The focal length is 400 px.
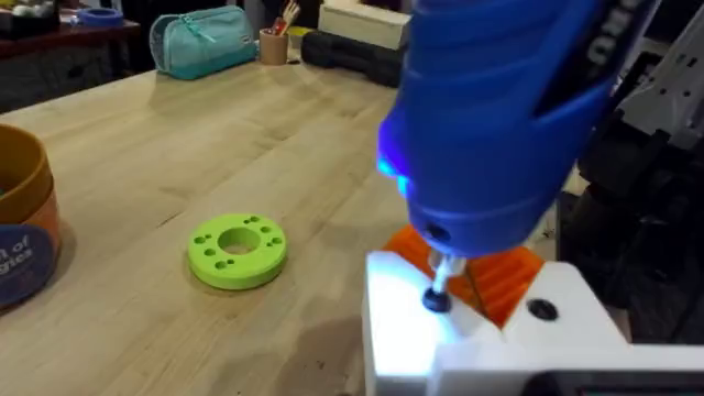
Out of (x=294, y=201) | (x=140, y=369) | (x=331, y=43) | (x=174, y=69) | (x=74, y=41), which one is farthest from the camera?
(x=74, y=41)

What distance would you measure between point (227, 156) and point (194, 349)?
0.276 meters

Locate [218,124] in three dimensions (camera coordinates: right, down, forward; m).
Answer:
(-0.186, -0.110, 0.572)

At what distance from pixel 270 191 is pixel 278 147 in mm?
104

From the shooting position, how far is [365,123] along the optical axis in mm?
654

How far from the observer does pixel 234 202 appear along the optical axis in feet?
1.436

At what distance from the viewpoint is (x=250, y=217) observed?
391 millimetres

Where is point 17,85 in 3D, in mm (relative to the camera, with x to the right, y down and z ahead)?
(-1663, -586, 2007)

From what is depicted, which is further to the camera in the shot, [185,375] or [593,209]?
[593,209]

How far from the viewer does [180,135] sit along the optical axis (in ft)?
1.751

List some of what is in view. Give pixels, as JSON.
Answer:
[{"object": "lime-green ring", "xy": [238, 248]}]

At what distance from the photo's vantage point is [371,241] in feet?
1.377

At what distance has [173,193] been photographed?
1.428 ft

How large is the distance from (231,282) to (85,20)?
1.063 meters

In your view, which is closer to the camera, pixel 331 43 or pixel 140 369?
pixel 140 369

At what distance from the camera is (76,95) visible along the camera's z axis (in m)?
0.578

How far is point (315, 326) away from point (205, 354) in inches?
3.34

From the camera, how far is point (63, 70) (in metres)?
2.084
